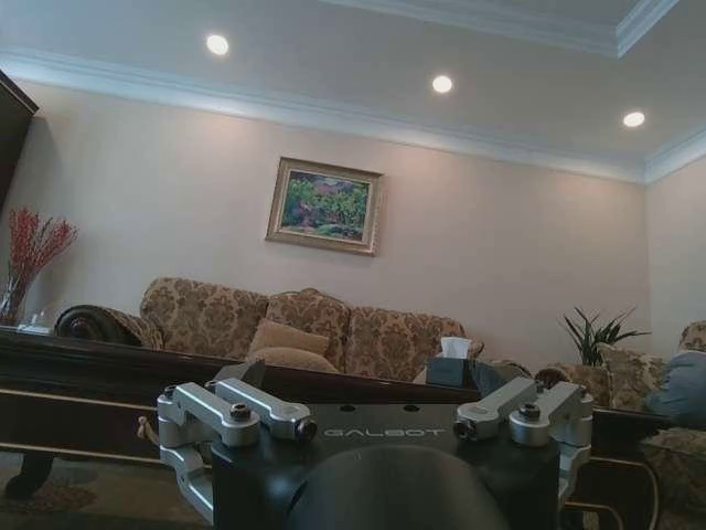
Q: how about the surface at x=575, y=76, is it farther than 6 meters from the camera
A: No
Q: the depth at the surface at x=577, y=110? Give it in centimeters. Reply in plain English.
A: Relative to the camera, the surface at x=577, y=110 sits at a depth of 307.8 centimeters.
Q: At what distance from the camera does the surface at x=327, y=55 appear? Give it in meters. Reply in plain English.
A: The surface at x=327, y=55 has a depth from the camera of 2.867 meters.
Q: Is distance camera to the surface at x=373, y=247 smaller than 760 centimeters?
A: Yes
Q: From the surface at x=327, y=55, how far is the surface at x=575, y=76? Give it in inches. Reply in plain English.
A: distance from the surface at x=327, y=55 to the surface at x=575, y=76 is roughly 63.8 inches
